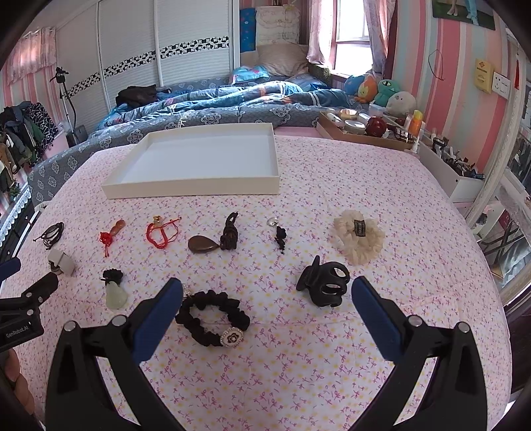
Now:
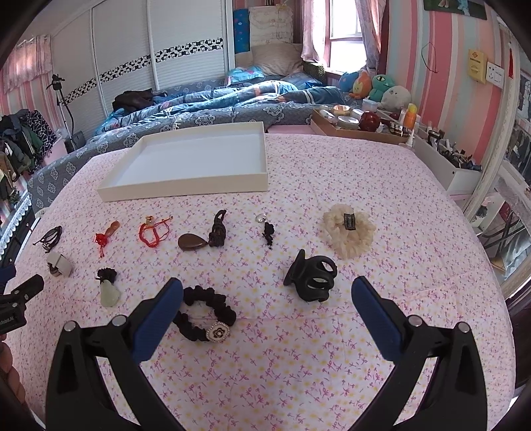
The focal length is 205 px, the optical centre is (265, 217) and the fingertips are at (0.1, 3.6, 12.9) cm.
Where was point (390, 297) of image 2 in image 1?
[396, 301]
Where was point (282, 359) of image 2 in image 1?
[295, 363]
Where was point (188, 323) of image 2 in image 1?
[200, 328]
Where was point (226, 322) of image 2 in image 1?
[240, 327]
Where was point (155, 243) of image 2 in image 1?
[163, 244]
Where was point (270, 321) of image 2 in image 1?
[284, 325]
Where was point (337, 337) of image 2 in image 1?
[348, 341]
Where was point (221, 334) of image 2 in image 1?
[235, 339]
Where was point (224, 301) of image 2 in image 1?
[238, 306]
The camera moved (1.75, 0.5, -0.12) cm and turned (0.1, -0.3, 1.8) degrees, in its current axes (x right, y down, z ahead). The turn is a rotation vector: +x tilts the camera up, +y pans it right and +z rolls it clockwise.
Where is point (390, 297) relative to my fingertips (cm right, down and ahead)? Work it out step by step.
Same point in image 1: (396, 301)
Lens distortion: too large to triangulate
Depth by eye ≈ 18.5 cm
Right of the camera ≈ 13.9 cm
Down from the camera ≈ 8.9 cm
From the fingertips = (right, down, depth) - fingertips = (13.9, 8.9, 18.5) - (0.1, 3.6, 12.9) = (13.8, 5.3, 5.6) cm
Between the fingers? no
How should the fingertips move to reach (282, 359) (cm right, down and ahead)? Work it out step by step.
Same point in image 1: (295, 363)
Lens distortion: too large to triangulate
Depth by eye ≈ 15.3 cm
Right of the camera ≈ 1.5 cm
Down from the camera ≈ 12.9 cm
From the fingertips = (right, down, depth) - fingertips = (1.5, 12.9, 15.3) - (0.1, 3.6, 12.9) = (1.4, 9.3, 2.4) cm
Between the fingers? no
